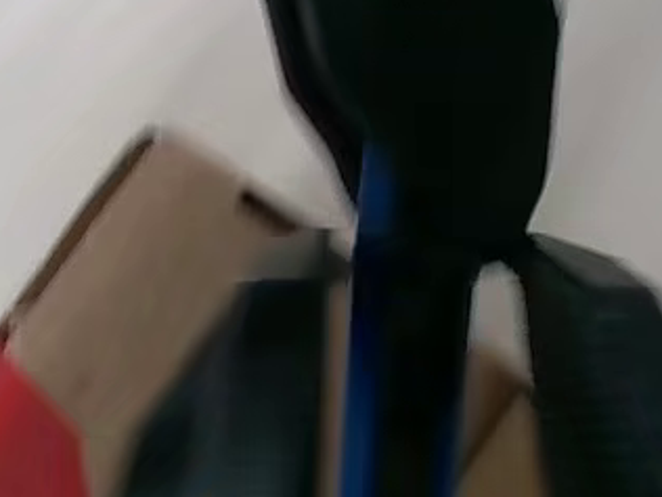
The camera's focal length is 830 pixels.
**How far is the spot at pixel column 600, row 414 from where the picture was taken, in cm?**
Around 6.9 cm.

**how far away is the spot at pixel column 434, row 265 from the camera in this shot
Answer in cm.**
Around 9.8 cm.

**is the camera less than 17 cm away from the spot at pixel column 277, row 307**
Yes.

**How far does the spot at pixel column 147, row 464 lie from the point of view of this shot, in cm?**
Around 6.8 cm.

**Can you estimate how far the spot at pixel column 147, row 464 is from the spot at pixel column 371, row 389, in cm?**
Around 3.8 cm.

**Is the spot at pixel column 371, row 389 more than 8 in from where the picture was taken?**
No.

